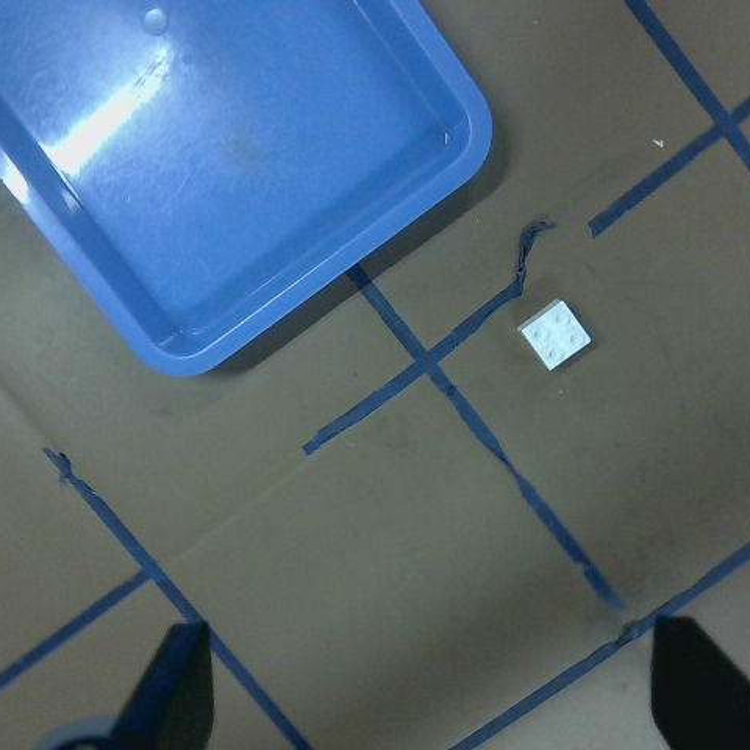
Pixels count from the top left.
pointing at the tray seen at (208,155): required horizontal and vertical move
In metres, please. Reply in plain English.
For the TCP to aim directly at the tray, the required in-plane correction is 0.119 meters left and 0.164 meters up.
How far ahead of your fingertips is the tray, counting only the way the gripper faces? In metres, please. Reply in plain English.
The approach-axis offset between the TCP and the tray is 0.326 meters.
